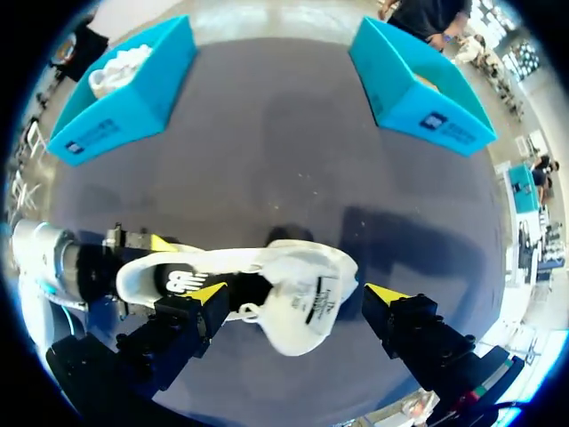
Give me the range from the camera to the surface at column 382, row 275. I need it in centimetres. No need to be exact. Roughly 28 cm from the viewpoint.
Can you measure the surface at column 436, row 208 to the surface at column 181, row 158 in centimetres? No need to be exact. I get 50 cm.
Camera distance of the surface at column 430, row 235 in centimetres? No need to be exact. Estimated at 30 cm.
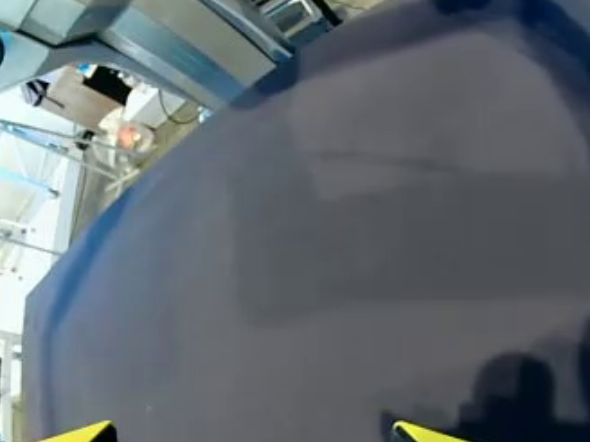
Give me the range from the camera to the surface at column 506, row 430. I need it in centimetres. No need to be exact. Roughly 24 cm from the viewpoint.
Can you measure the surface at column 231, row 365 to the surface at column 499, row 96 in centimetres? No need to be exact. I get 44 cm.
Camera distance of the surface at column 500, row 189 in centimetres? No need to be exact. Estimated at 32 cm.
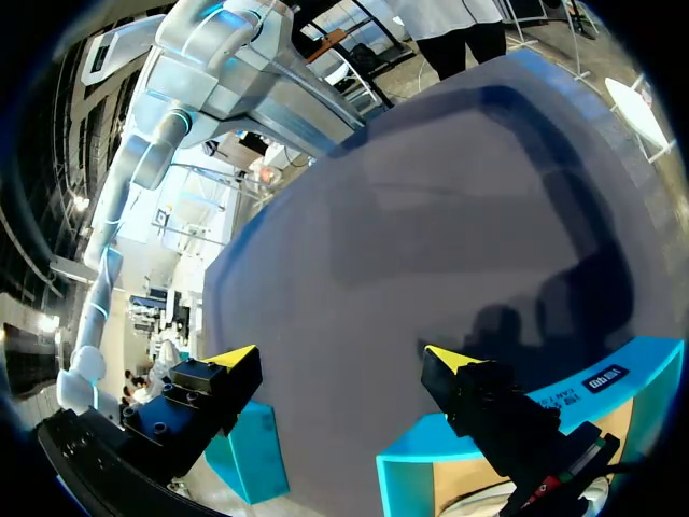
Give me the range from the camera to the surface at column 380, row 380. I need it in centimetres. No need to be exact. Roughly 34 cm from the viewpoint.
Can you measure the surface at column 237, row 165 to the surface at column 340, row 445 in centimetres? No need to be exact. I get 351 cm.
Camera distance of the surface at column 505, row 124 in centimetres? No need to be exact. Estimated at 28 cm.
